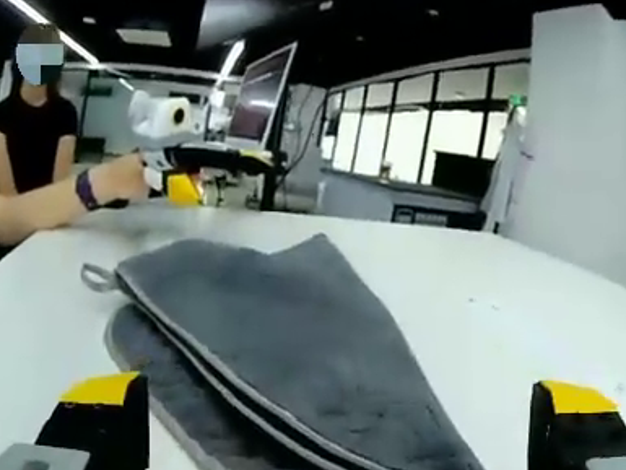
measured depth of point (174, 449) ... 0.14 metres
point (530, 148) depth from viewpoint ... 2.30 metres
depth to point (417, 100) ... 4.65 metres
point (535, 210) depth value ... 2.29 metres
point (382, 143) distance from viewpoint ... 5.32 metres
